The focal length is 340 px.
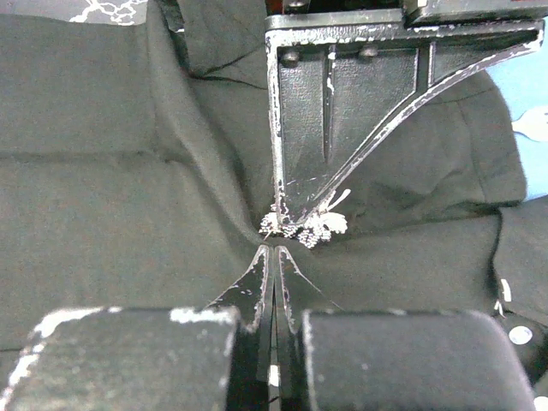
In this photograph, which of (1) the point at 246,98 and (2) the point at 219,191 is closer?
(2) the point at 219,191

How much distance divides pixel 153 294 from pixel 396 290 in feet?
0.475

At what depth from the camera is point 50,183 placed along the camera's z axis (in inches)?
7.67

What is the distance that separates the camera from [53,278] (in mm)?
188

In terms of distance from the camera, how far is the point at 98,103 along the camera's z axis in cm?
20.6

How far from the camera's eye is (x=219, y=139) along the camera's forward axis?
0.207 m

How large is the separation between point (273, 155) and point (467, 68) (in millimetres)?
81

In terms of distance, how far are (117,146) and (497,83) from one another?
10.94 inches

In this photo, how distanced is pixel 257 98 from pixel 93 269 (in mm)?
145

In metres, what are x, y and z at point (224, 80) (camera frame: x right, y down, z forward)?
(-0.034, -0.084, 0.218)

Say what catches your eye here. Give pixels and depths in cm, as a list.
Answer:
- clothing (103,197): 19.8 cm
- brooch (306,226): 16.7 cm

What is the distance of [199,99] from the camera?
21.5 centimetres

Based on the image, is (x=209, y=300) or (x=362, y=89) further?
(x=209, y=300)

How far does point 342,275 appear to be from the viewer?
0.647 ft

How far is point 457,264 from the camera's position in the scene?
213 millimetres

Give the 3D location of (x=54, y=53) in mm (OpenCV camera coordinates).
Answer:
(-139, -97, 207)

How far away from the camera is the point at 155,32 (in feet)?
0.676

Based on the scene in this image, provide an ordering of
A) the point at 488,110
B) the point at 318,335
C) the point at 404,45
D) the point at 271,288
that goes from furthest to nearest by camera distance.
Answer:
1. the point at 488,110
2. the point at 404,45
3. the point at 271,288
4. the point at 318,335
